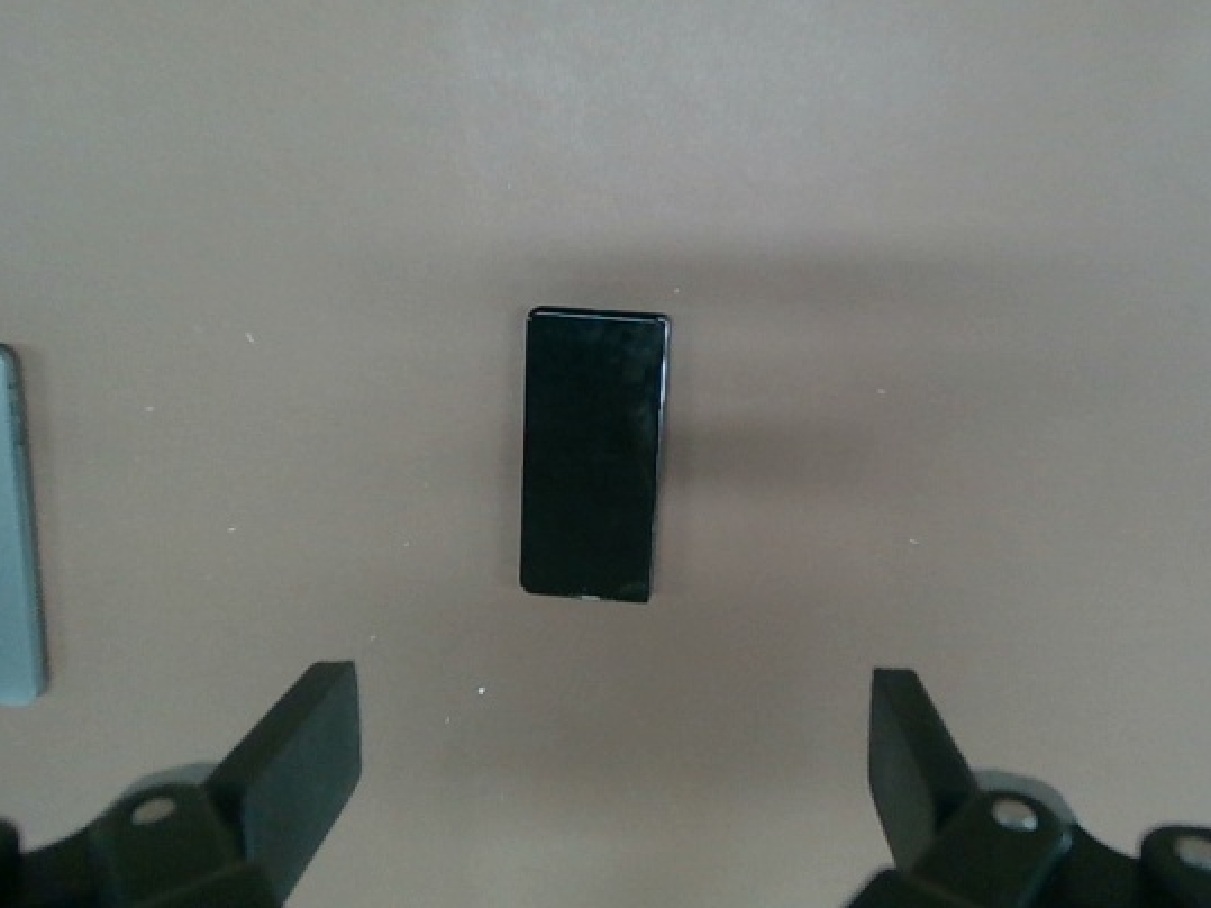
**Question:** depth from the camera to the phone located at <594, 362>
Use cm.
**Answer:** 44.2 centimetres

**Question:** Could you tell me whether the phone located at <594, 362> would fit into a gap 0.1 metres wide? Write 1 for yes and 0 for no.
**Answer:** 1

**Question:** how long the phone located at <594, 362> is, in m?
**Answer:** 0.156 metres

